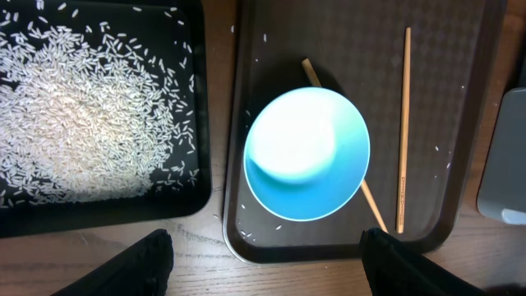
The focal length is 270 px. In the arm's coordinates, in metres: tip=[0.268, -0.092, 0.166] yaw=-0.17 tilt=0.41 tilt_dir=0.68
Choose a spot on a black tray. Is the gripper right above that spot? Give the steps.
Black tray: pixel (343, 33)
Going straight down, the gripper lands at: (214, 156)
Offset right in the image ≈ 0.132 m
Offset up in the image ≈ 0.124 m
Image right, in the arm's axes = (cos(yaw), sin(yaw)) = (cos(-0.17), sin(-0.17)) = (0.986, -0.169)
Image up, in the arm's axes = (-sin(yaw), cos(yaw)) = (0.169, 0.986)
Move = offset right × image right + offset up × image up = 0.132 × (0.986, -0.169) + 0.124 × (0.169, 0.986) = (0.151, 0.100) m
Target = tip + move = (0.268, -0.092) + (0.151, 0.100) = (0.419, 0.008) m
Distance to move = √(0.151² + 0.100²) = 0.181 m
Lined up (within 0.02 m)? 0.181 ≥ 0.02, so no
